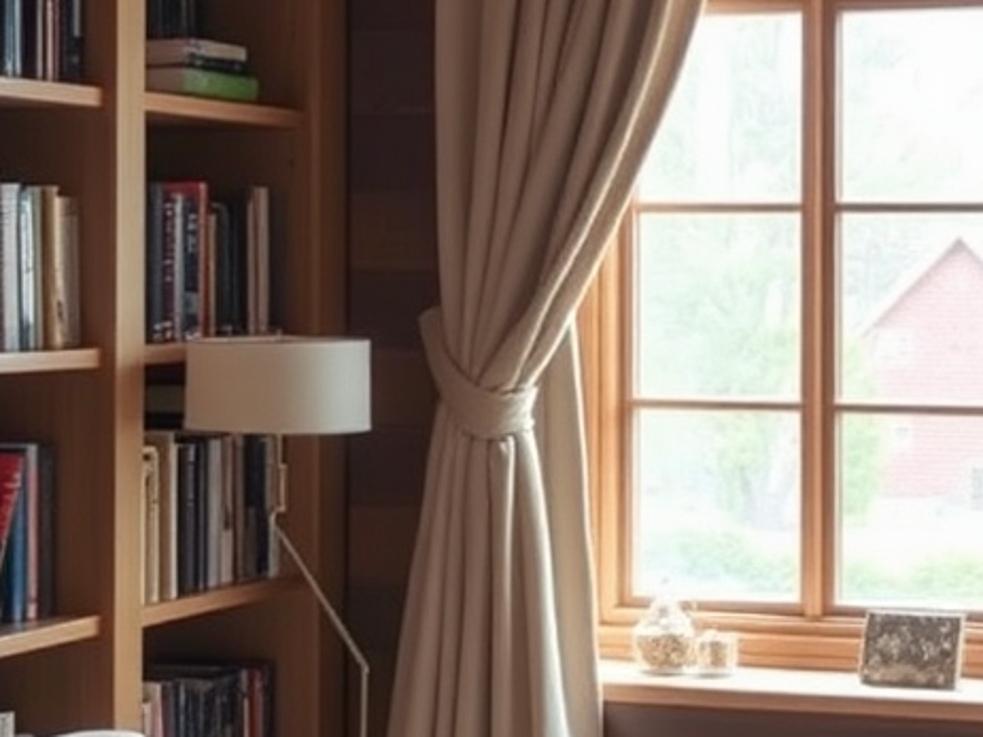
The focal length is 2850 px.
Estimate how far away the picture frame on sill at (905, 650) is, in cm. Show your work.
Opposite edges: (860, 650), (964, 650)
Physical span ≈ 17.2 cm
Span in the image = 964 - 860 = 104 px
Distance = focal length × physical span / span in the image = 2850 × 17.2 / 104 = 471.3 cm
